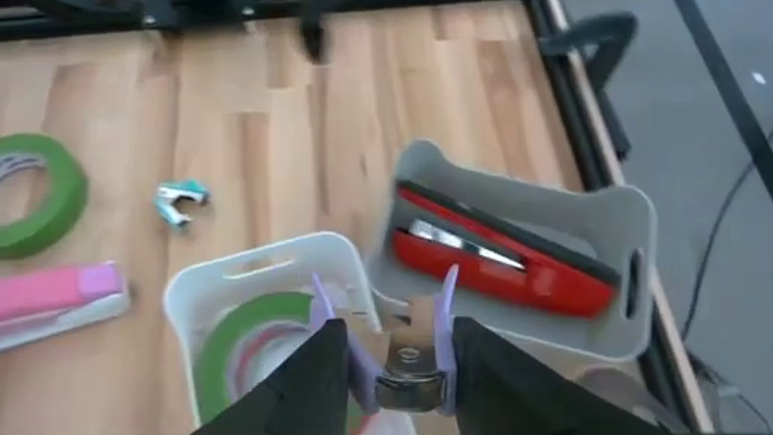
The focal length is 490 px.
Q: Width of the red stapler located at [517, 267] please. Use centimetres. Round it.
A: 6 cm
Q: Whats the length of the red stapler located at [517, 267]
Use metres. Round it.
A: 0.17 m
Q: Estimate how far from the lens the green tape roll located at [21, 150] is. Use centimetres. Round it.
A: 46 cm
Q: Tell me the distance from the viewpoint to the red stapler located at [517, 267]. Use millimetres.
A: 379 mm
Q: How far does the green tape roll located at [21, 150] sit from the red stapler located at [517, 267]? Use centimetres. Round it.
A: 46 cm
